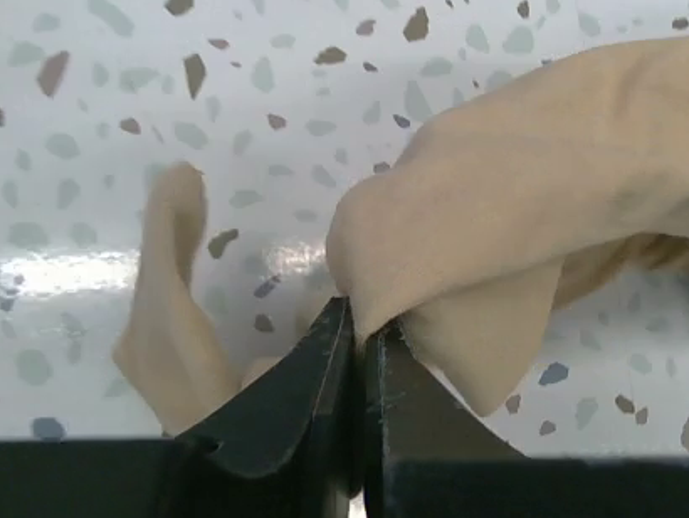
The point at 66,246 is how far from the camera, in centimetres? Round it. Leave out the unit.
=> 35
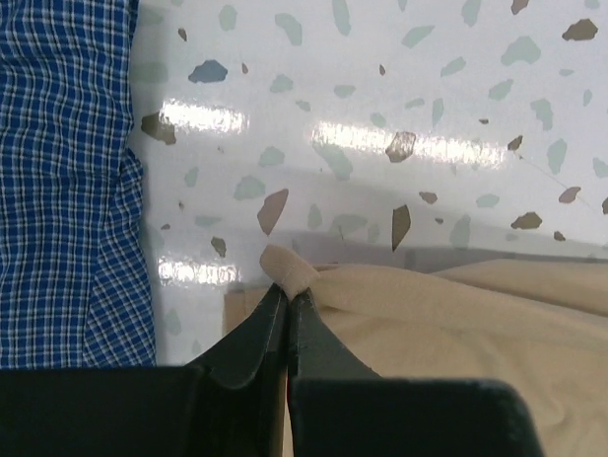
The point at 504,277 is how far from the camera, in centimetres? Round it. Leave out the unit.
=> 22
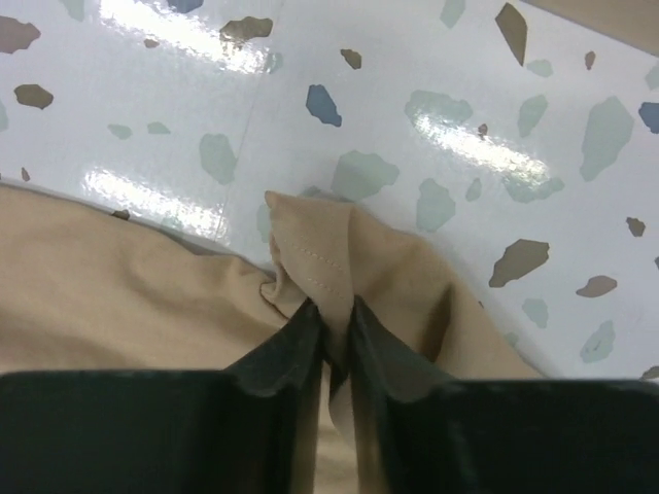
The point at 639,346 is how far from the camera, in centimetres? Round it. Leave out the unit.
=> 16
